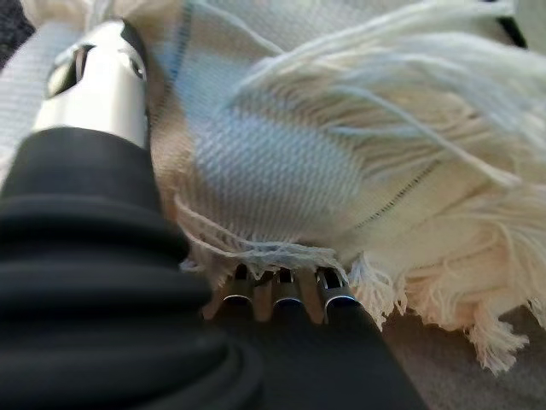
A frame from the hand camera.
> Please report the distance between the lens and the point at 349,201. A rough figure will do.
4in.
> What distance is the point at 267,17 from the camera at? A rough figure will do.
3in.
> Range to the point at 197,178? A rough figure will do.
3in.
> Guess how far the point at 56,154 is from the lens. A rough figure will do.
2in.
